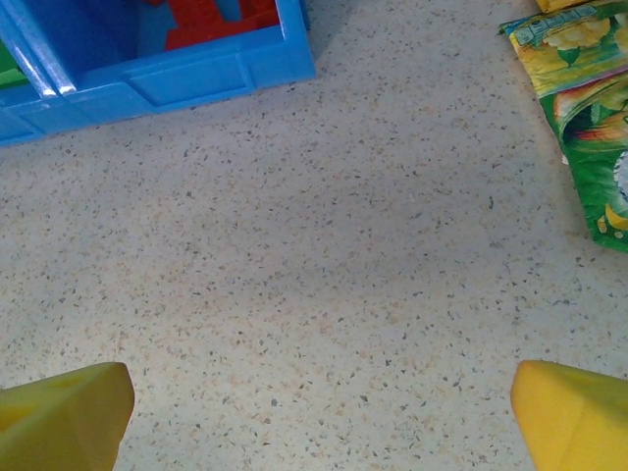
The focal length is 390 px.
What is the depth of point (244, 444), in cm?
21.1
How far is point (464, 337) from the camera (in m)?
0.206
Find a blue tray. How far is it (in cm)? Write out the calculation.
Location: (94, 63)
Edges: (25, 73), (314, 73)
Apparent size = 314 − 25 = 289 px
Real size ≈ 16.9 cm
Depth = focal length × real size / apparent size = 390 × 16.9 / 289 = 22.8 cm
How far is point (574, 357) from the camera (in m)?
0.194
